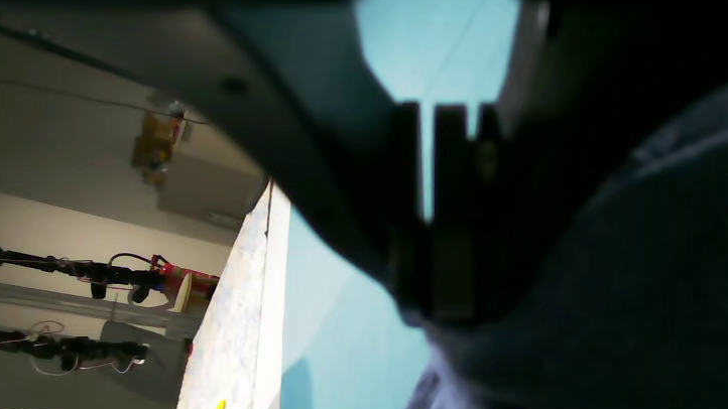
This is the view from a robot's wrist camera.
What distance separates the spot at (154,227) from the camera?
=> 4.679 m
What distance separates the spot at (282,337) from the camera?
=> 0.713 m
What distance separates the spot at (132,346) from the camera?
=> 1.735 m
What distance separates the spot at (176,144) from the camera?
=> 4.768 m
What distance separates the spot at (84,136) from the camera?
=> 4.751 m
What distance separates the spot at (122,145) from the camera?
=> 4.823 m
